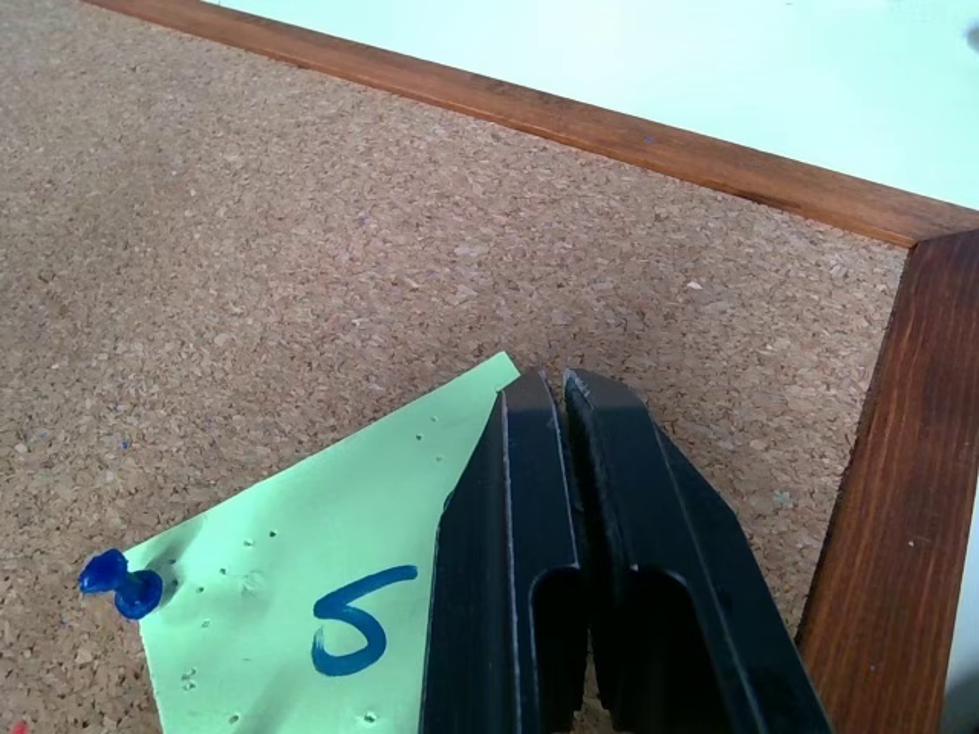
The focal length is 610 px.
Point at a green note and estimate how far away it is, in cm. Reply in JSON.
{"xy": [348, 516], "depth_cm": 10.6}
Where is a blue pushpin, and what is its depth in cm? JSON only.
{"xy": [138, 589], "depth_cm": 9.5}
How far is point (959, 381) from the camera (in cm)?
11.6
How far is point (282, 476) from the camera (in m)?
0.11
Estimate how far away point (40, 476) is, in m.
0.11
